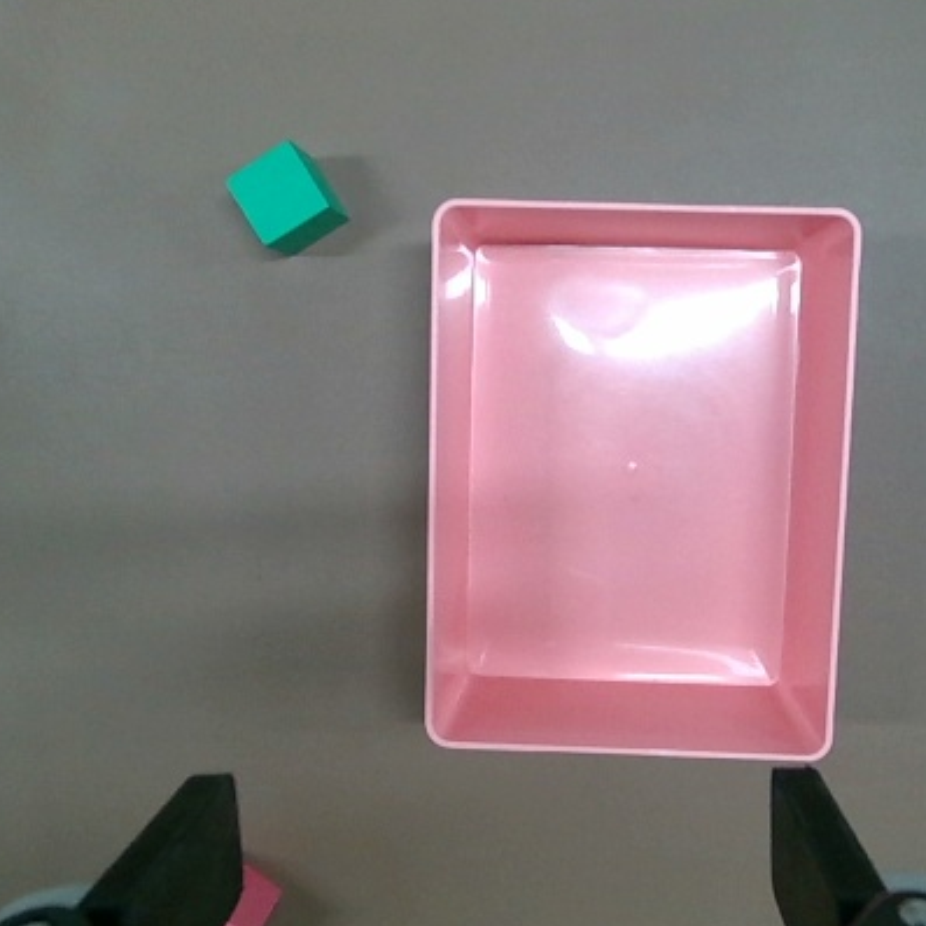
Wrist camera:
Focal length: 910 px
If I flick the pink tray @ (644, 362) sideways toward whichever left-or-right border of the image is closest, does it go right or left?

Right

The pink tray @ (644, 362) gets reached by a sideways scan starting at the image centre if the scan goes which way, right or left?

Right

